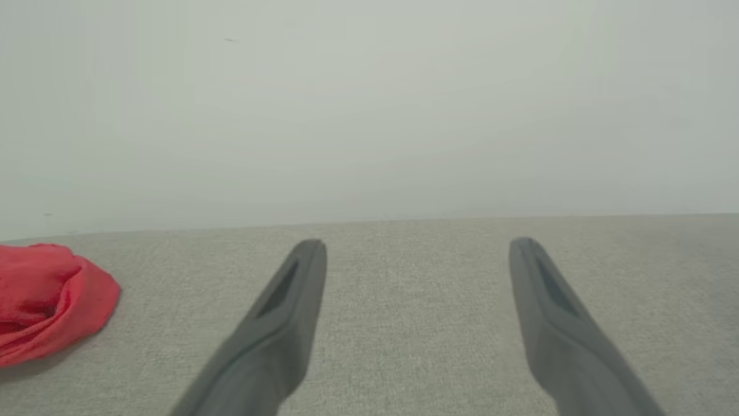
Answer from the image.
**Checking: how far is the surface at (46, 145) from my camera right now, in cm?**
Roughly 63.2 centimetres.

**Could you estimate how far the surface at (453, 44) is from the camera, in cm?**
I'd estimate 59.4 centimetres.

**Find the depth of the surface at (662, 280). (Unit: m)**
Somewhere near 0.357 metres.

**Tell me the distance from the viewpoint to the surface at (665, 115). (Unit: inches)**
Looks like 25.3 inches.

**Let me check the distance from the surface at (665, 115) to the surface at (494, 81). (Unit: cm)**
Roughly 27.8 centimetres in a straight line.

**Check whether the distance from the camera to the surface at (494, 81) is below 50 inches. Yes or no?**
Yes.

